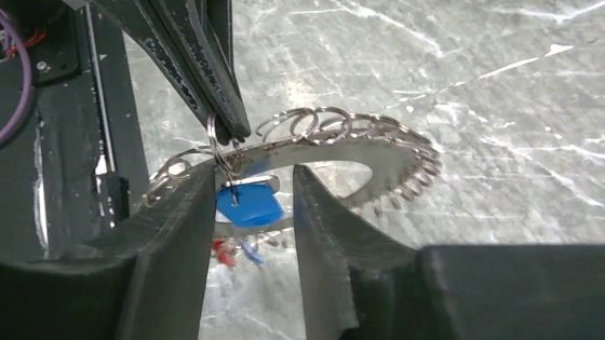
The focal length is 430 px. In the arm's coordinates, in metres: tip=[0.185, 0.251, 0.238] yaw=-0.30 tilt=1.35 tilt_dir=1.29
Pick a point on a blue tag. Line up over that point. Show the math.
Blue tag: at (257, 208)
Going straight down, the gripper lands at: (254, 179)
Gap right in the picture ≈ -0.001 m
Gap up in the picture ≈ -0.009 m
Picture right, in the arm's axes = (cos(yaw), sin(yaw)) = (cos(-0.30), sin(-0.30)) = (0.955, -0.296)
Picture up, in the arm's axes = (-sin(yaw), cos(yaw)) = (0.296, 0.955)
Move = gap right * picture right + gap up * picture up = -0.001 * (0.955, -0.296) + (-0.009) * (0.296, 0.955) = (-0.004, -0.008) m
New position = tip + move = (0.185, 0.251) + (-0.004, -0.008) = (0.181, 0.243) m
Length of the move = sqrt((-0.004)^2 + (-0.008)^2) = 0.009 m
Lined up already (within 0.02 m)? 0.009 < 0.02, so yes
